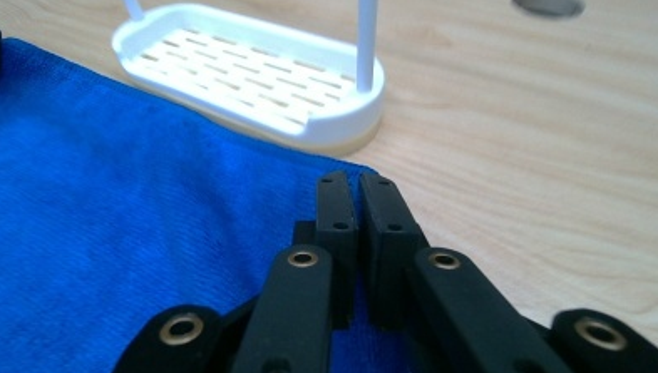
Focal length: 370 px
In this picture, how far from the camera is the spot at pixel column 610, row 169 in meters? 0.169
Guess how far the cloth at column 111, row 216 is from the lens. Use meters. 0.156
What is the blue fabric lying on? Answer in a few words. A light wood-grain surface
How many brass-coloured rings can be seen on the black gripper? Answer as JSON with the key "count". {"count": 4}
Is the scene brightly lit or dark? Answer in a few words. Brightly lit
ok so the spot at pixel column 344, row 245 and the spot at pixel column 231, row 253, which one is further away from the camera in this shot spot at pixel column 231, row 253
